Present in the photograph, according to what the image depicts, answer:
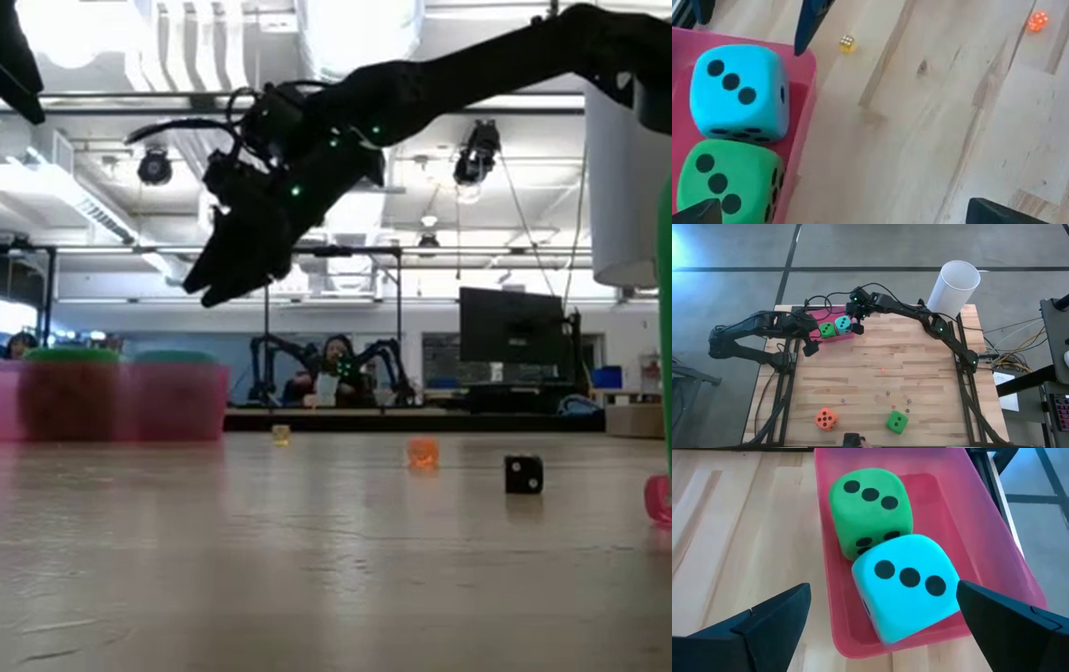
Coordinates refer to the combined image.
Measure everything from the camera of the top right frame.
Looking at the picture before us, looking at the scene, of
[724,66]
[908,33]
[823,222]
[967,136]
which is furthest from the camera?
[908,33]

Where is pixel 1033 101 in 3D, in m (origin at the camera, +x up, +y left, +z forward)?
(0.009, -0.165, 0.399)

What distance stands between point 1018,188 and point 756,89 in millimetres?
269

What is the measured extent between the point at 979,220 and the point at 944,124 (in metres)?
0.289

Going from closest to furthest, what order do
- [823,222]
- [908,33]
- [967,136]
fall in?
1. [823,222]
2. [967,136]
3. [908,33]

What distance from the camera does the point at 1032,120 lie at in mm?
392

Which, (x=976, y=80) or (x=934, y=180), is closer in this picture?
(x=934, y=180)

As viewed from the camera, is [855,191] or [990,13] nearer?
[855,191]

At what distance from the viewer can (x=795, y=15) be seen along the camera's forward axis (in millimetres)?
432

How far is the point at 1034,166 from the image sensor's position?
375mm

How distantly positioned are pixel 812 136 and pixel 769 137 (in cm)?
5.7

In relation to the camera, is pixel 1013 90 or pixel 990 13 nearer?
pixel 1013 90

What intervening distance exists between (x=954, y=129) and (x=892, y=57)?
0.340 ft

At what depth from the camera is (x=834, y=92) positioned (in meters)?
0.399

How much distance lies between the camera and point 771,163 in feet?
0.992

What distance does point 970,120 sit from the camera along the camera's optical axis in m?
0.391

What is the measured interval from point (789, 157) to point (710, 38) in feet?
0.478

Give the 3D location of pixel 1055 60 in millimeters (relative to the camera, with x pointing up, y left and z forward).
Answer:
(53, -191, 415)

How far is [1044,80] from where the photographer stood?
16.04 inches

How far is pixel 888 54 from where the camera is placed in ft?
1.364

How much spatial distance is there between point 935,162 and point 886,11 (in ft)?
0.604

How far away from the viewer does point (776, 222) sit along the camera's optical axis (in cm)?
32.5

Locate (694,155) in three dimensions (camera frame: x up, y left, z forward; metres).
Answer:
(-0.037, 0.153, 0.287)
